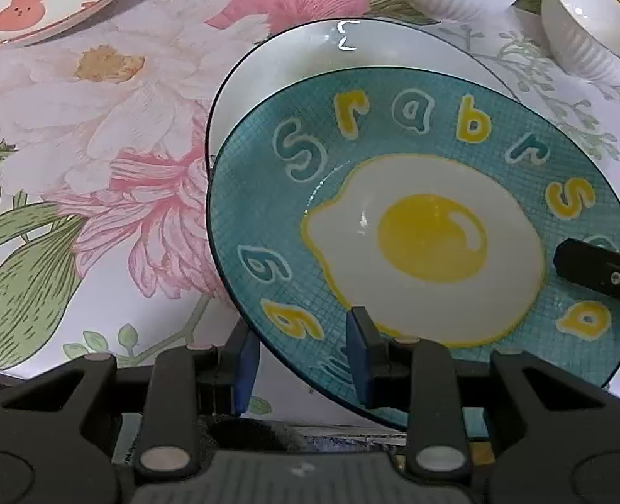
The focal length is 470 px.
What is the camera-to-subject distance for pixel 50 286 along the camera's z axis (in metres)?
0.215

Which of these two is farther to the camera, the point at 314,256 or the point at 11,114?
the point at 11,114

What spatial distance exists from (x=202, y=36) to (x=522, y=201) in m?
0.231

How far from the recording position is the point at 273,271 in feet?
0.598

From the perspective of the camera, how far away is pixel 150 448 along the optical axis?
2.54 inches

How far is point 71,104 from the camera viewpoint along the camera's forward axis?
25.5 centimetres

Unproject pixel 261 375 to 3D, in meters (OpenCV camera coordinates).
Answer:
(-0.023, 0.060, 0.222)

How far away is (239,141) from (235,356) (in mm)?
118

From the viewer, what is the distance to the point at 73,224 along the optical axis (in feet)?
0.753

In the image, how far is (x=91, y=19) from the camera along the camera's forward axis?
28.2 cm

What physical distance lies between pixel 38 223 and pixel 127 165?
0.061 m

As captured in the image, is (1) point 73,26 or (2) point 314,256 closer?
(2) point 314,256

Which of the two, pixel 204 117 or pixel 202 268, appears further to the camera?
pixel 204 117

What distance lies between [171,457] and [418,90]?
0.227m

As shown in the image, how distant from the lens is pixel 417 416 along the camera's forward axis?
74 mm

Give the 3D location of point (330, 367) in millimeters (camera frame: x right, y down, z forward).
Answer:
(7, 38, 153)

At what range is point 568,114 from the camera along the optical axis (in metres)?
0.334

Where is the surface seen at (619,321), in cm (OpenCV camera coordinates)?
(13.6, 3.3, 17.2)

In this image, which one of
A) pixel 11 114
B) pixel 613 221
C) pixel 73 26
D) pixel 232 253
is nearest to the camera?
pixel 232 253

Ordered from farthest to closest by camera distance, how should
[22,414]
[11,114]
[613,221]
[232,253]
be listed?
1. [11,114]
2. [613,221]
3. [232,253]
4. [22,414]

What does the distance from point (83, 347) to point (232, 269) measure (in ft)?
0.334

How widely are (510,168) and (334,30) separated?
0.135 m

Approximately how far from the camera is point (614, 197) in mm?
203
